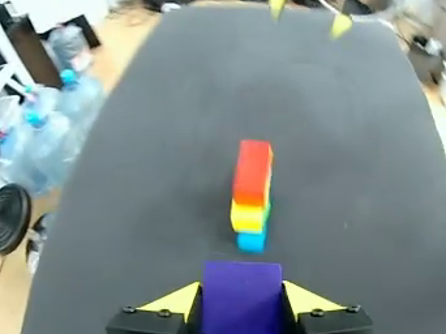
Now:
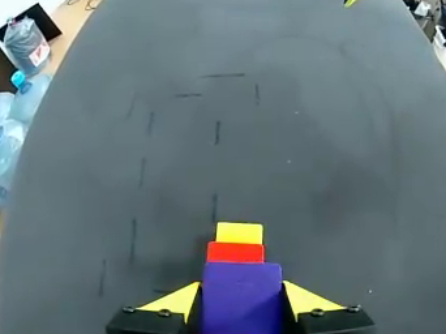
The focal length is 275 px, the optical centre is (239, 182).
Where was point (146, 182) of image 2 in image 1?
[196, 142]
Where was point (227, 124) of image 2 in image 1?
[254, 113]
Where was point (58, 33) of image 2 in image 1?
[98, 43]
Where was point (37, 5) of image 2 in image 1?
[82, 16]
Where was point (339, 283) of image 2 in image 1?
[323, 215]
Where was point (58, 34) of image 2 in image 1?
[98, 44]
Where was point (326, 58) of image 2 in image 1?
[326, 76]
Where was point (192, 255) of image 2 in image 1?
[224, 187]
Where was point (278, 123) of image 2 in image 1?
[288, 115]
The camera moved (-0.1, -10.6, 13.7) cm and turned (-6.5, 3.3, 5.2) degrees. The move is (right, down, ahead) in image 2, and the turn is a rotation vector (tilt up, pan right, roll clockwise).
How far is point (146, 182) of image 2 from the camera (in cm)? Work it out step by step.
Match in image 1: (196, 142)
Lens distortion: small
Without the rotation = (196, 142) rotated by (6.5, -3.3, -5.2) degrees = (173, 114)
Shift in y = 114 − 182 = -68 px
Pixels from centre = 114 − 182 = -68 px
Depth = (focal length × move down − pixels from centre × move ahead) / shift = (275 × (-10.6) − (-68) × 13.7) / (-68) = (-2915 − (-931.6)) / (-68) = -1983.4 / (-68) = 29.2 cm
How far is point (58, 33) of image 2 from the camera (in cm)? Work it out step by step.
Match in image 1: (98, 43)
Lens distortion: too large to triangulate
Estimated depth ≈ 154.6 cm
